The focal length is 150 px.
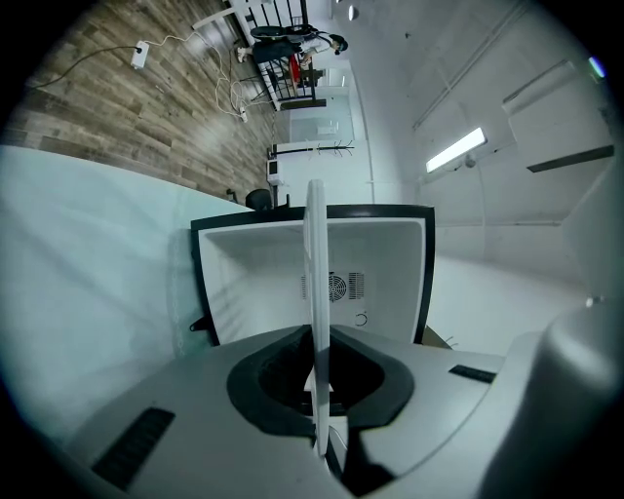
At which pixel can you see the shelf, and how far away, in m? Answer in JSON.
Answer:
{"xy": [316, 291], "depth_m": 0.084}

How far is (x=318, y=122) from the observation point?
2726mm

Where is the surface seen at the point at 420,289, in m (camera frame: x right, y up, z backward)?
(0.193, -0.072, -0.229)

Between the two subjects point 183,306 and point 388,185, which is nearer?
point 183,306

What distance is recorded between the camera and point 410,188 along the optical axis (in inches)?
97.98

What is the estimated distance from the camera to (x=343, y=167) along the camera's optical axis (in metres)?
2.656

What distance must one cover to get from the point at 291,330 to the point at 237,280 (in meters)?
0.335

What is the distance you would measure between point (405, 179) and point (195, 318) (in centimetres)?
342.2

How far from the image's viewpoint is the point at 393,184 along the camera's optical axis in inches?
99.93

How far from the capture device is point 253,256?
447mm

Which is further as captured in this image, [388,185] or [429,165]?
[388,185]

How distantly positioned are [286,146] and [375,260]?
3.429 metres

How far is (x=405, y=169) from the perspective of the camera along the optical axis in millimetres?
2471

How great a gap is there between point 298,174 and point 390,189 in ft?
6.063

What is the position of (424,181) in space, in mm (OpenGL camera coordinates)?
(2060, 1291, -2227)

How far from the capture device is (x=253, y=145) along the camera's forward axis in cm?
207.7

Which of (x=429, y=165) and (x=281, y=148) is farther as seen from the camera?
(x=281, y=148)

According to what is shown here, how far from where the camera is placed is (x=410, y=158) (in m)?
2.425
